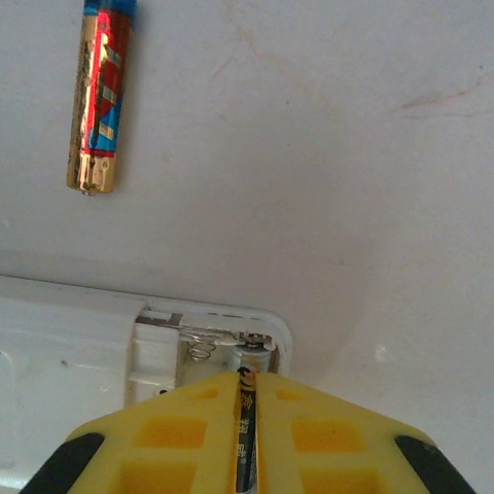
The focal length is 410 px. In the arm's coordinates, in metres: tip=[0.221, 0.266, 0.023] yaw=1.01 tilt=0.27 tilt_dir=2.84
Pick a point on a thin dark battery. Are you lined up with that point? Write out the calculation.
Thin dark battery: pixel (245, 437)
Spot straight below the gripper: (251, 367)
Error right in the picture ~ -0.001 m
Error up in the picture ~ -0.010 m
Picture right, in the arm's axes = (cos(yaw), sin(yaw)) = (cos(1.01), sin(1.01)) = (0.532, 0.847)
Picture up, in the arm's axes = (-sin(yaw), cos(yaw)) = (-0.847, 0.532)
Move = error right * picture right + error up * picture up = -0.001 * (0.532, 0.847) + (-0.010) * (-0.847, 0.532) = (0.008, -0.006) m
New position = tip + move = (0.221, 0.266) + (0.008, -0.006) = (0.229, 0.260) m
Distance to move = sqrt(0.008**2 + (-0.006)**2) = 0.010 m
Lined up (within 0.02 m)? 0.010 < 0.02, so yes
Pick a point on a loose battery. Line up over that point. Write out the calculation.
Loose battery: pixel (103, 98)
Spot straight below the gripper: (251, 367)
Error right in the picture ~ -0.032 m
Error up in the picture ~ 0.065 m
Picture right, in the arm's axes = (cos(yaw), sin(yaw)) = (cos(1.01), sin(1.01)) = (0.532, 0.847)
Picture up, in the arm's axes = (-sin(yaw), cos(yaw)) = (-0.847, 0.532)
Move = error right * picture right + error up * picture up = -0.032 * (0.532, 0.847) + 0.065 * (-0.847, 0.532) = (-0.072, 0.007) m
New position = tip + move = (0.221, 0.266) + (-0.072, 0.007) = (0.149, 0.273) m
Distance to move = sqrt((-0.072)**2 + 0.007**2) = 0.072 m
Lined up to begin with (within 0.02 m)? 0.072 >= 0.02, so no
